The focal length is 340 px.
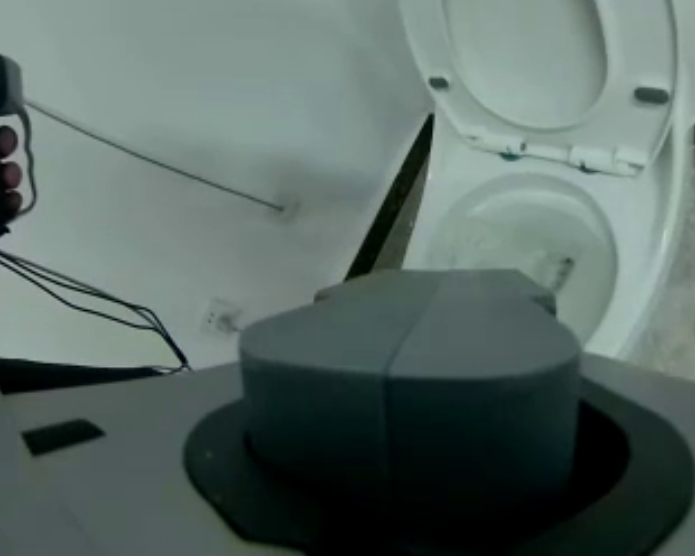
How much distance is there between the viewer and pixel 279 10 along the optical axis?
28.74 inches

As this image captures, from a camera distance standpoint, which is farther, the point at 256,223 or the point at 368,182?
the point at 368,182

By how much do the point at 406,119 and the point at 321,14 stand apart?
46.9cm

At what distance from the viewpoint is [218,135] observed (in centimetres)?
79.2

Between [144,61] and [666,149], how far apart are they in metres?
0.98

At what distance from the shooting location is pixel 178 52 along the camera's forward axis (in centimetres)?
66.2

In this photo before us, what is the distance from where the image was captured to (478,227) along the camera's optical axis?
60.7 cm

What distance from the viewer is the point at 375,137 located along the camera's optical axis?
1.05 m

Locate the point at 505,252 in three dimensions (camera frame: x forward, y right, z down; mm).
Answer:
(623, 308, -40)

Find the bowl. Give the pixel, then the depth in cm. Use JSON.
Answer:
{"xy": [483, 225], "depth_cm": 60.4}

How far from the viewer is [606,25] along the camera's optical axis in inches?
7.88

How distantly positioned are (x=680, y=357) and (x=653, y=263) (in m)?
0.43

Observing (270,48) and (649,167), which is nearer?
(649,167)

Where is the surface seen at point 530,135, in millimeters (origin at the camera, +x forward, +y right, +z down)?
(424, 270, -206)

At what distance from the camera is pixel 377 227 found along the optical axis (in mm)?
1166

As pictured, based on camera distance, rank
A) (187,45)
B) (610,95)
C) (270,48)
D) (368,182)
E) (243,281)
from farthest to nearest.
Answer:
(368,182), (243,281), (270,48), (187,45), (610,95)

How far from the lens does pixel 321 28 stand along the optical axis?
811 mm

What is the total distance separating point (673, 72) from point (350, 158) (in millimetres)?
915
